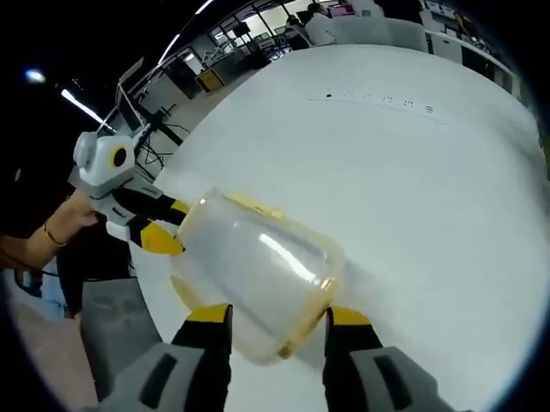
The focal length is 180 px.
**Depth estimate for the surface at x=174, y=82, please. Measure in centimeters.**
About 353.8 centimetres.

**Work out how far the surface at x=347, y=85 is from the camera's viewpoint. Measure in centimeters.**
About 30.3 centimetres.

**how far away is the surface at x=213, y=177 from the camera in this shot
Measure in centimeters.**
About 34.3 centimetres.

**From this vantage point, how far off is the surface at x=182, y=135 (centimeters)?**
About 277.8 centimetres.

